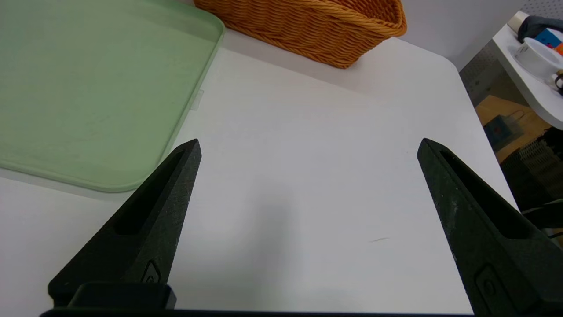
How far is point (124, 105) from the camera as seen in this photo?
25.9 centimetres

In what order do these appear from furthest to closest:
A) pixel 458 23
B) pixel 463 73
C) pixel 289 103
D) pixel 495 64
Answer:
1. pixel 463 73
2. pixel 495 64
3. pixel 458 23
4. pixel 289 103

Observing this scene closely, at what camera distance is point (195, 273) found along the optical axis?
0.199 metres

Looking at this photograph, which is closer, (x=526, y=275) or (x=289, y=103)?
(x=526, y=275)

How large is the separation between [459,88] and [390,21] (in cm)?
20.7

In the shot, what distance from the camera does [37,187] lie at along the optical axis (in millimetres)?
200

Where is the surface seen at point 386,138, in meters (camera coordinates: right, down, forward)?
(0.125, -0.027, 0.347)

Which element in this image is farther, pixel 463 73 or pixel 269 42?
pixel 463 73

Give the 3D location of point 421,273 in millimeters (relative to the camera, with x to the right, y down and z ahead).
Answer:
(123, 101, 254)

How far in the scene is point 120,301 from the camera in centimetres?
5.4

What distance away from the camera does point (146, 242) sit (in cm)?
6.8

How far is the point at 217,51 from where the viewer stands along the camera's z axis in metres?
0.345

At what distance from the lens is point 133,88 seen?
0.897ft

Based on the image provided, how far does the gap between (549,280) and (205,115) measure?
10.64 inches

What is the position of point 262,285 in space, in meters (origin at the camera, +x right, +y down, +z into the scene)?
(-0.015, 0.091, 0.208)

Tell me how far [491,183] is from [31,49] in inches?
20.64

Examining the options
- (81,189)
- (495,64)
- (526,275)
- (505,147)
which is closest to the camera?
(526,275)

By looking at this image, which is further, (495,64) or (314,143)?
(495,64)

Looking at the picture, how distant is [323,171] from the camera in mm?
288

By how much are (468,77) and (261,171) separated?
854 millimetres

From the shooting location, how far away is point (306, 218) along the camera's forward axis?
251 mm

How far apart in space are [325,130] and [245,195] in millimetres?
127

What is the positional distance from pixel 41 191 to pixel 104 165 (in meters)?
0.042
